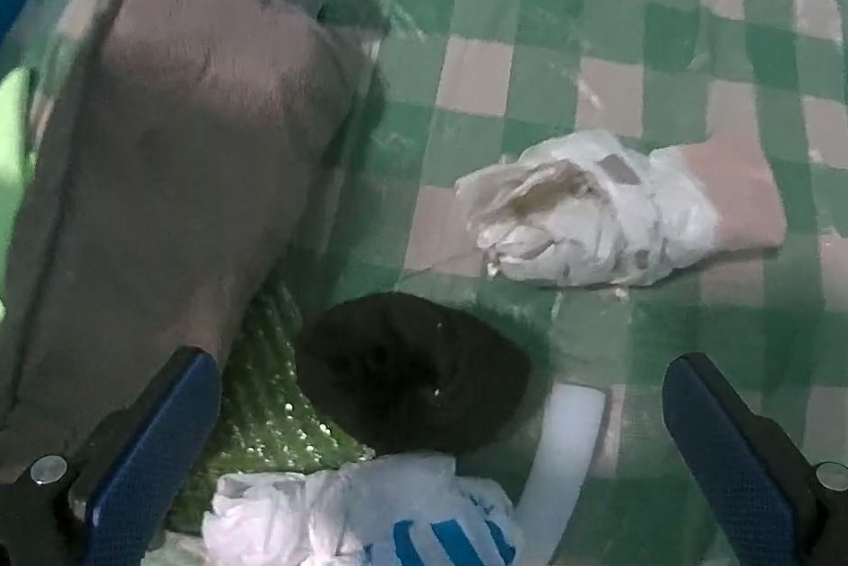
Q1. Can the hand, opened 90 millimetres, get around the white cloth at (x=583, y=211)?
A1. yes

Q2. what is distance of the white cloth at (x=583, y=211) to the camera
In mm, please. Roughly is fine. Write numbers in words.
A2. one hundred sixty-seven millimetres

